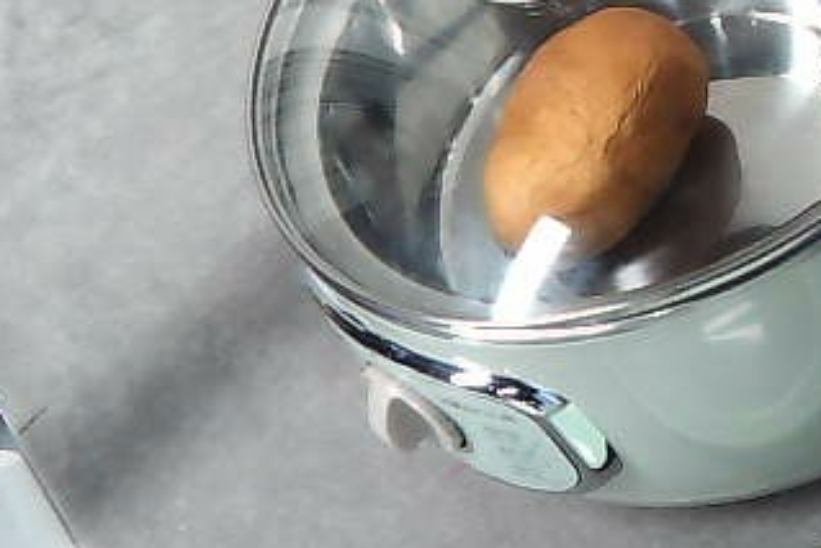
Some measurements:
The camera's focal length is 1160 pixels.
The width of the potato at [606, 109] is 0.059 m.
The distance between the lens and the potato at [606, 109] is 0.364 m.
